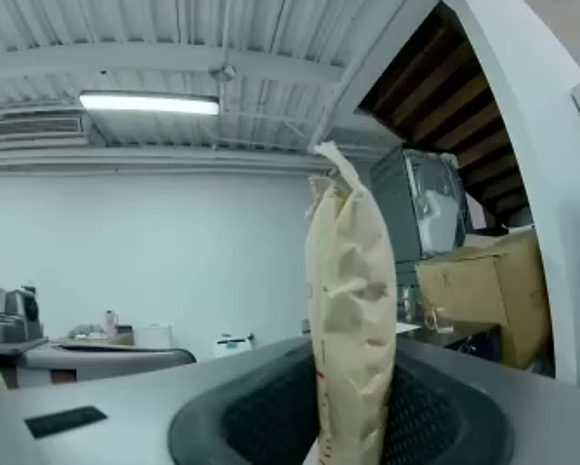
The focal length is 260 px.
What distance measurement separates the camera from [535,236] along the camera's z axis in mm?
804

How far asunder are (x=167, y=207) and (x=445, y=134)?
10.671 ft

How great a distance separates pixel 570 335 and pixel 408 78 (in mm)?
2170

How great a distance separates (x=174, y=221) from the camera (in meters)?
3.134

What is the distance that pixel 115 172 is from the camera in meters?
3.049

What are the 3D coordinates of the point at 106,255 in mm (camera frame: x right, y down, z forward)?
(-2140, 299, 2879)

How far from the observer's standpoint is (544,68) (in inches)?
39.47

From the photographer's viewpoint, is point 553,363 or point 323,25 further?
point 323,25

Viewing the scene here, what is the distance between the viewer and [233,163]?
315.8 centimetres

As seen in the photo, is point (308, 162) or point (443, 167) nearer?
point (443, 167)

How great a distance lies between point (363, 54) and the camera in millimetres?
1650

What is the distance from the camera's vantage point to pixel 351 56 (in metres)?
1.935

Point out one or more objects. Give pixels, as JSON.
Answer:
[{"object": "packet", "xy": [349, 314]}]

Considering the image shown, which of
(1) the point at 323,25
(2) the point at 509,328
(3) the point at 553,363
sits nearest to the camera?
(2) the point at 509,328

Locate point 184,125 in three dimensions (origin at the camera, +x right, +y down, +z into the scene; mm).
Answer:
(-1276, -1225, 2939)

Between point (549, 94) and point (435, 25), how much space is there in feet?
3.238

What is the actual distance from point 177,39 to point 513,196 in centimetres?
371.5

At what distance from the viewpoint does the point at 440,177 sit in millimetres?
1702
